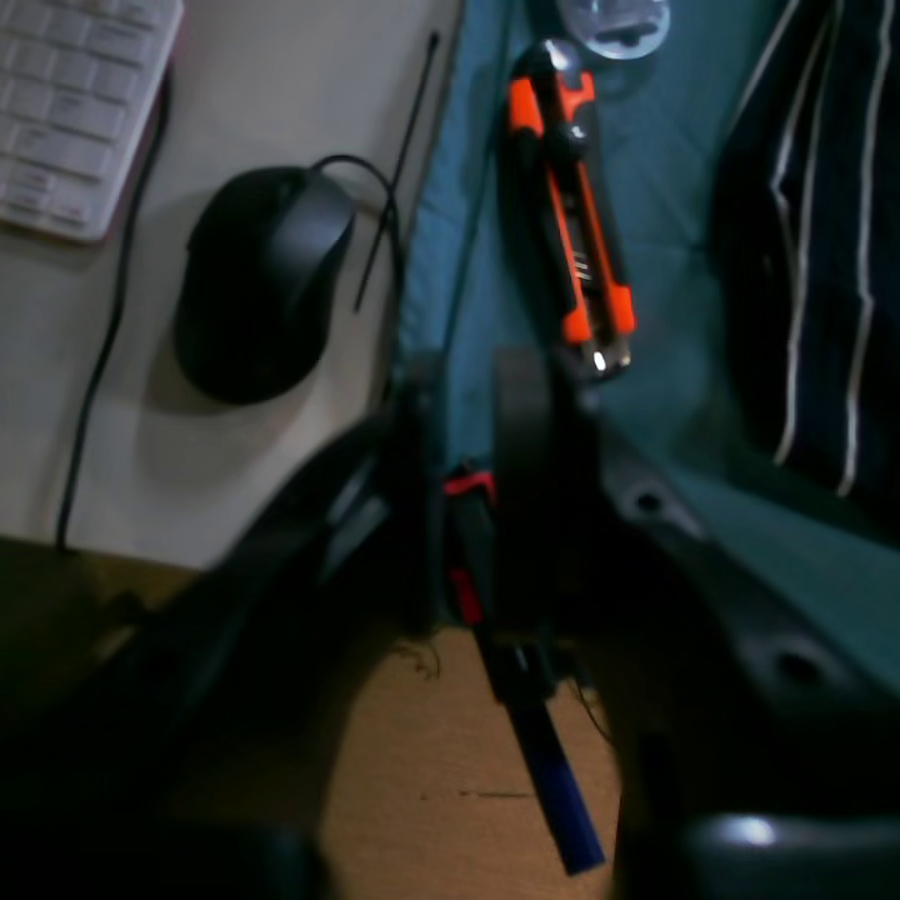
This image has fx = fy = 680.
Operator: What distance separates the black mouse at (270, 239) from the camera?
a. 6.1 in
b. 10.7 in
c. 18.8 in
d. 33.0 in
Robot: b
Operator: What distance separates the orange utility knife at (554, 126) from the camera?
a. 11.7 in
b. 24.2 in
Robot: a
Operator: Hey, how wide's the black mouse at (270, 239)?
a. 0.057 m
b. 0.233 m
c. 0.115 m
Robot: a
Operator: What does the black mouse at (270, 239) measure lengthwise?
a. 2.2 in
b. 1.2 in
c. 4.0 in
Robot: c
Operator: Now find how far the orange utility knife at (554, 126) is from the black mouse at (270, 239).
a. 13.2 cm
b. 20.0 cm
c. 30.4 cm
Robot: a
